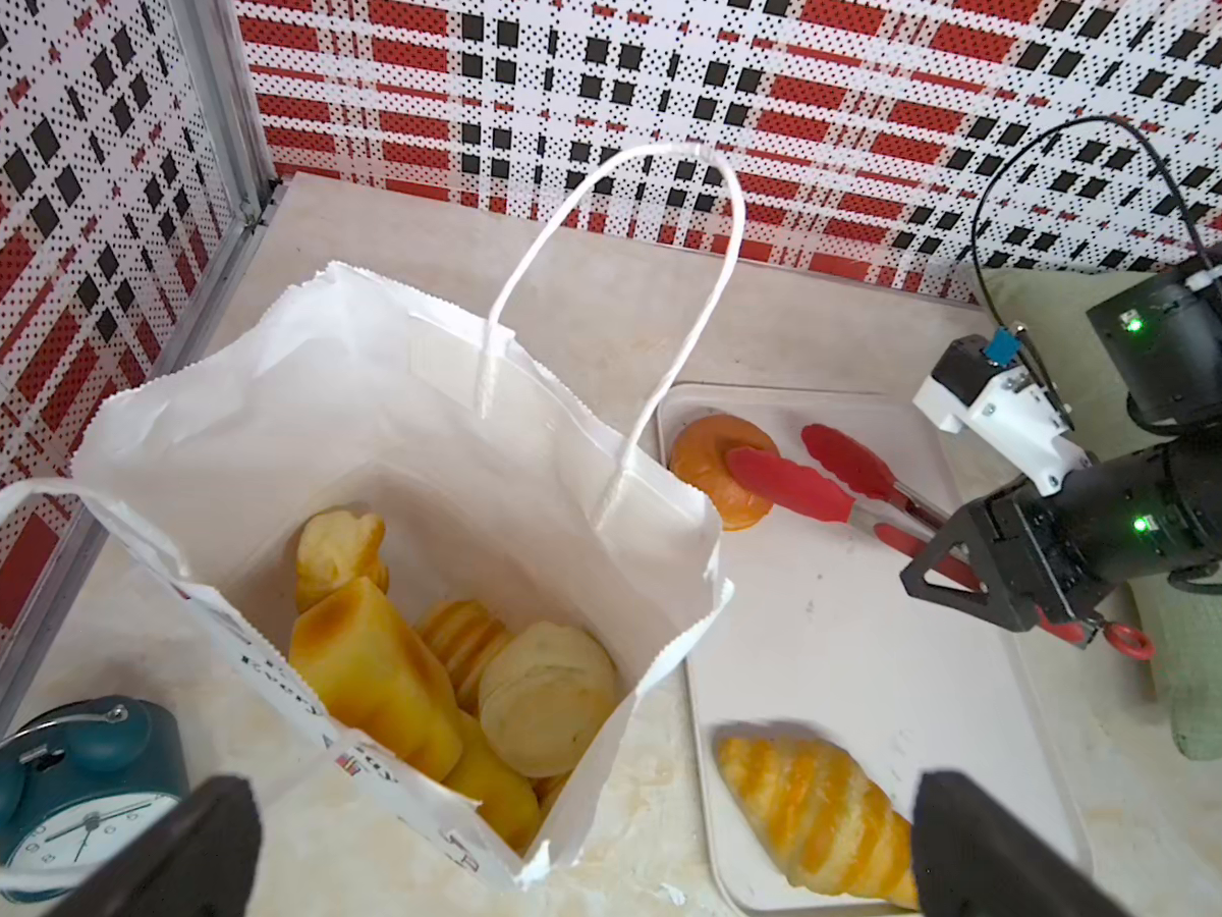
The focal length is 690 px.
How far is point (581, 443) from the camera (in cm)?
29.1
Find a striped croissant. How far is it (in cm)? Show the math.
Pixel: (830, 828)
Edges: (774, 861), (870, 780)
Apparent size = sqrt((870 - 774)^2 + (861 - 780)^2) = 126 px
True size ≈ 7.7 cm
Distance = focal length * true size / apparent size = 690 * 7.7 / 126 = 42.2 cm
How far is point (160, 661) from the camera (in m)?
0.446
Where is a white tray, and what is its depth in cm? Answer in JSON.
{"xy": [830, 659], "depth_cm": 51.5}
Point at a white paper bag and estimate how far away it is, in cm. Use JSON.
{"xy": [382, 405], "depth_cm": 35.2}
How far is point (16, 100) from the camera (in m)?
0.418
